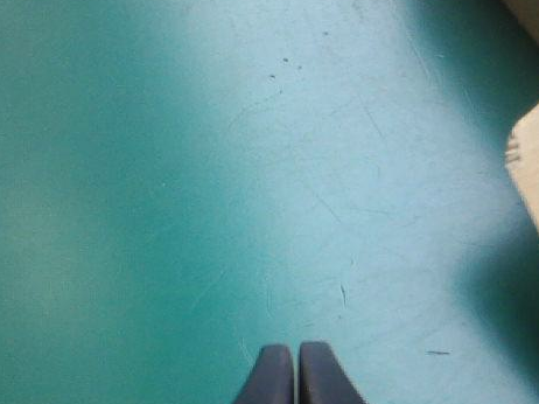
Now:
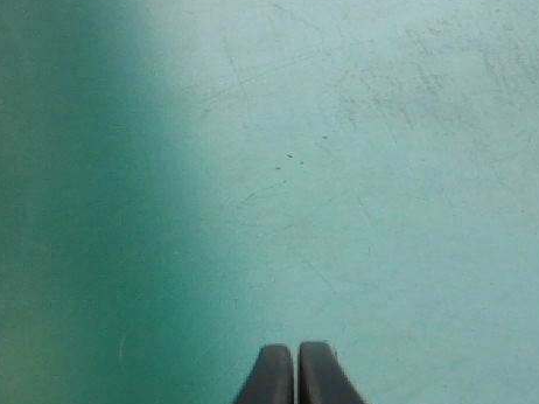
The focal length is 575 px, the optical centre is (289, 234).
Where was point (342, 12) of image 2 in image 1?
out of view
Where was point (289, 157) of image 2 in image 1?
[286, 60]
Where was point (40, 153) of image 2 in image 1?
[5, 70]
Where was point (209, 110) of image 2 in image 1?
[190, 5]
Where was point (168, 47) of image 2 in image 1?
out of view
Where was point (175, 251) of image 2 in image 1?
[163, 182]
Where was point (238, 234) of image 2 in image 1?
[231, 158]
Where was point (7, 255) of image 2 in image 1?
out of view
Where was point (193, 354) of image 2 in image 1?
[189, 298]
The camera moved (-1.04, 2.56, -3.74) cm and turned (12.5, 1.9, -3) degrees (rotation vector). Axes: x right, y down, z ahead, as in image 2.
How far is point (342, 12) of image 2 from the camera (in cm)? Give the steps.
In image 1: out of view, so can't triangulate
Depth ≈ 49.2 cm
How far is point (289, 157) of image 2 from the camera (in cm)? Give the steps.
In image 1: (286, 60)
Lens distortion: small
Without the rotation = (286, 60) rotated by (-12.5, -1.9, 3) degrees = (273, 190)
Disparity in y = 190 − 157 = 33 px
Pixels from centre = 190 − 234 = -44 px
Depth = (focal length × move down − pixels from centre × move ahead) / disparity = (575 × 2.56 − (-44) × (-3.74)) / 33 = (1472 − 164.56) / 33 = 1307.44 / 33 = 39.6 cm
